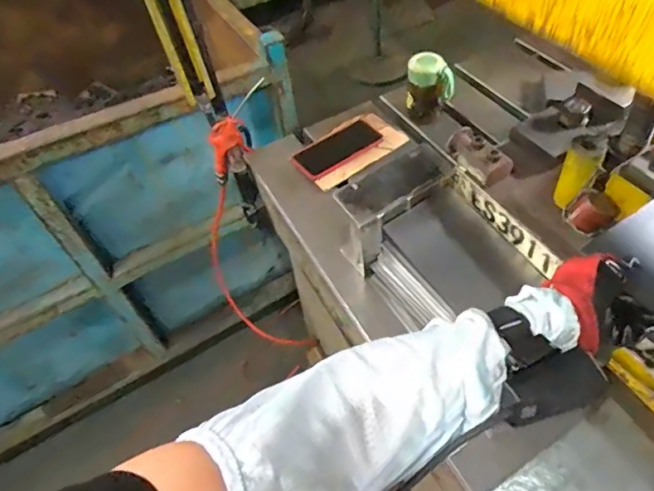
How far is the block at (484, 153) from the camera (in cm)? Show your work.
Opposite edges: (454, 132), (504, 178)
True span parallel to the image plane: about 9.3 cm
Span in the image = sqrt((504 - 454)^2 + (178 - 132)^2) = 68 px
Focal length: about 490 px
Depth = focal length * true span / span in the image = 490 * 9.3 / 68 = 67.0 cm
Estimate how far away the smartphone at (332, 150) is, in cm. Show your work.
Opposite edges: (302, 168), (371, 126)
True span parallel to the image plane: about 15.1 cm
Span in the image = sqrt((371 - 302)^2 + (168 - 126)^2) = 81 px
Depth = focal length * true span / span in the image = 490 * 15.1 / 81 = 91.3 cm
